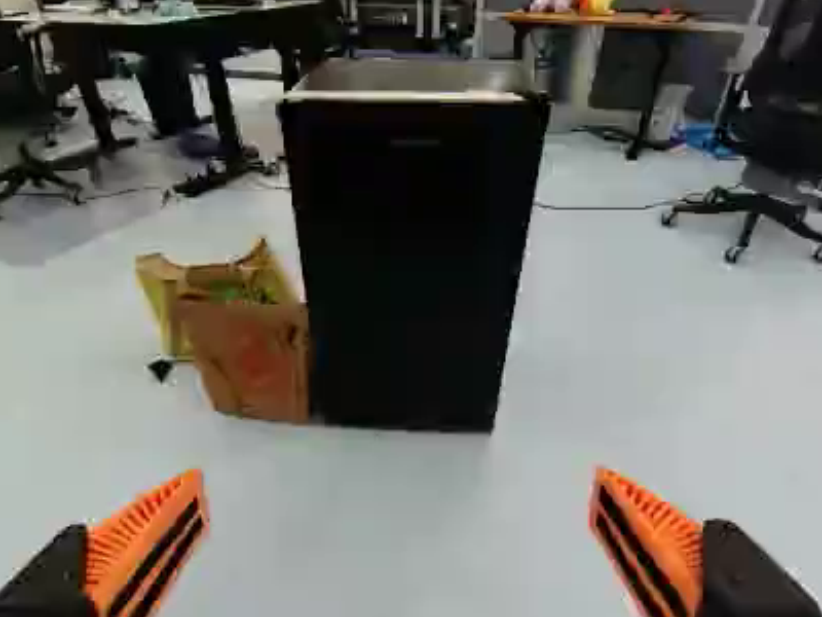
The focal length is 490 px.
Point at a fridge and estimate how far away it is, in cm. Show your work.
Position in the image: (414, 253)
Endpoints: (296, 240), (524, 247)
Size in pixels = √((524 − 296)² + (247 − 240)²) = 228 px
Physical size ≈ 44.4 cm
Distance from the camera = focal length × physical size ÷ size in pixels = 490 × 44.4 ÷ 228 = 95.4 cm
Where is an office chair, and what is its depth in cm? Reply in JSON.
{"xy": [810, 89], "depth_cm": 170.0}
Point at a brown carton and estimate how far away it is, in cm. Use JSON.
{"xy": [247, 360], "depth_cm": 126.7}
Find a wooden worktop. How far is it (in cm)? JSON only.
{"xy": [652, 23], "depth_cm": 260.4}
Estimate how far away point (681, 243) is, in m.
2.09
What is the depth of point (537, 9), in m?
2.87
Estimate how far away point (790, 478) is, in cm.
115.3
